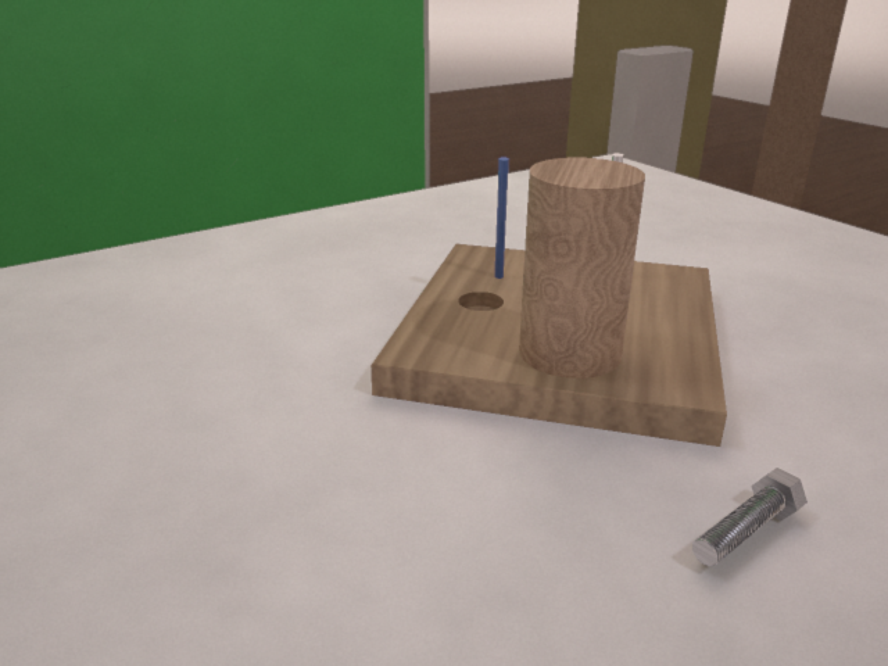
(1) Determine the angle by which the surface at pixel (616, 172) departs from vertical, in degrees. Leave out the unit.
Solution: 90
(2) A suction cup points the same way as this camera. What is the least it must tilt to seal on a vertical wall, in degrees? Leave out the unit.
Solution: 28
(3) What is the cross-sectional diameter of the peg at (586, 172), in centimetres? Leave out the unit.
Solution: 3.8
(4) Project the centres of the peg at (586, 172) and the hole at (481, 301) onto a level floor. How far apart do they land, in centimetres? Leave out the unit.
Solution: 5.5
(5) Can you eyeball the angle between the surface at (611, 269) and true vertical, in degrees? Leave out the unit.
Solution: 0
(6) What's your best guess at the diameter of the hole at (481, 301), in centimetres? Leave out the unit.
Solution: 2.0
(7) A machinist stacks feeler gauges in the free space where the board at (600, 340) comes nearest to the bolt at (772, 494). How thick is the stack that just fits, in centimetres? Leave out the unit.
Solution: 2.4
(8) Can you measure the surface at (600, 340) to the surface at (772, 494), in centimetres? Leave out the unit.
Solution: 7.4
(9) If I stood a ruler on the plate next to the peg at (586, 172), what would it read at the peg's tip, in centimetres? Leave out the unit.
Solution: 6.8
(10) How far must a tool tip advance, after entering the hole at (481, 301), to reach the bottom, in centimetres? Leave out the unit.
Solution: 0.7
